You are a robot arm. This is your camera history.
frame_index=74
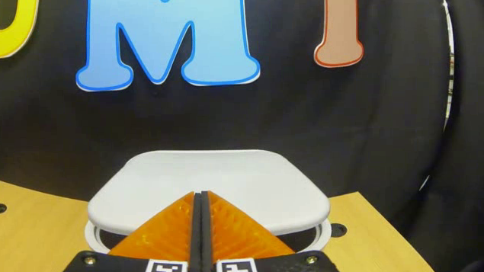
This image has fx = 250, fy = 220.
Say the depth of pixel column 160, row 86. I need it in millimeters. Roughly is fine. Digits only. 419
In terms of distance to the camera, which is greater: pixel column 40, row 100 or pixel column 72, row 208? pixel column 72, row 208
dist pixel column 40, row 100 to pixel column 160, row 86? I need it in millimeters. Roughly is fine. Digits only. 280
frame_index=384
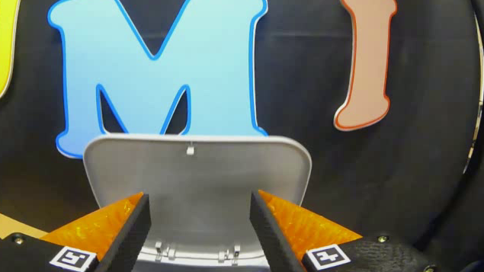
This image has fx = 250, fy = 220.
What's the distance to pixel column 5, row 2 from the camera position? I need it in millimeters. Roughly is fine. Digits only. 226
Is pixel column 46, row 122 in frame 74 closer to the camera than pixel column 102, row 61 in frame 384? No
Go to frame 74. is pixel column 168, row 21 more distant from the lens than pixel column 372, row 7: No
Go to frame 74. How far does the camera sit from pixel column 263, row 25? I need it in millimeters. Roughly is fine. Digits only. 416
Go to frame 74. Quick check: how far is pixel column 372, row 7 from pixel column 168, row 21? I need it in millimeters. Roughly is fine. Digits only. 479
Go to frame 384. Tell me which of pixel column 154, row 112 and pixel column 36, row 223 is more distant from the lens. pixel column 36, row 223
